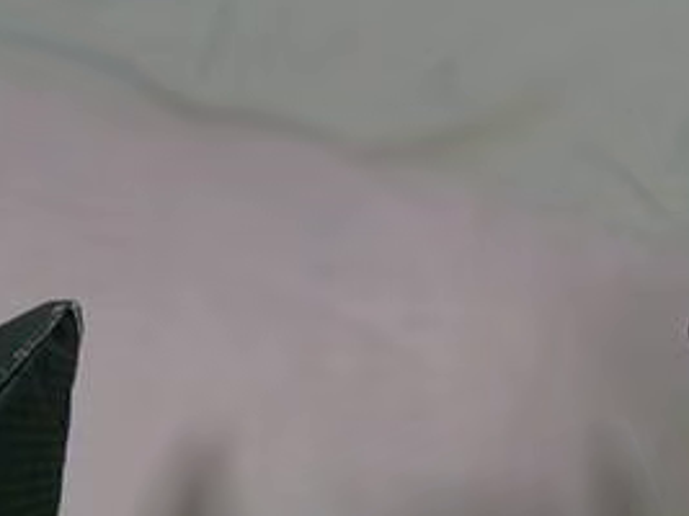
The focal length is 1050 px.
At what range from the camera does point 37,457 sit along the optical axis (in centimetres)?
9.5

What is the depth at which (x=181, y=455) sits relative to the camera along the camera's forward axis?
18.6 cm

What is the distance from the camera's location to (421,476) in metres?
0.19

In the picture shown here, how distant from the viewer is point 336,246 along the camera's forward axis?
218mm

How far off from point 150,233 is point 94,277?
0.02m

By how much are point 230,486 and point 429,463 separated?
0.04m

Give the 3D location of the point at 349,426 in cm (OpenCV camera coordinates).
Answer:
(0.1, 3.0, 19.1)

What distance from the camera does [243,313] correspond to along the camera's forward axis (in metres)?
0.20

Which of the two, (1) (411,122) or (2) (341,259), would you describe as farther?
(1) (411,122)

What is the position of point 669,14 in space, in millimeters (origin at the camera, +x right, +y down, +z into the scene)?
(182, -137, 589)

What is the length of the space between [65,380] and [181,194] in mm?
121

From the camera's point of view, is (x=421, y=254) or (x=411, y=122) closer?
(x=421, y=254)

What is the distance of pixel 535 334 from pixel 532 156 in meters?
0.34

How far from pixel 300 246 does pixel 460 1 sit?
44.9 centimetres

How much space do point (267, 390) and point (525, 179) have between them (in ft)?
1.18

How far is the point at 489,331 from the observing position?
20.8 centimetres

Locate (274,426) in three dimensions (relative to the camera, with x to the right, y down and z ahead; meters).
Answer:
(-0.013, 0.030, 0.190)

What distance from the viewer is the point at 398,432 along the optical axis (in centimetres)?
19.2

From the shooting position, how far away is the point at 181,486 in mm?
182

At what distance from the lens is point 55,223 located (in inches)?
8.56
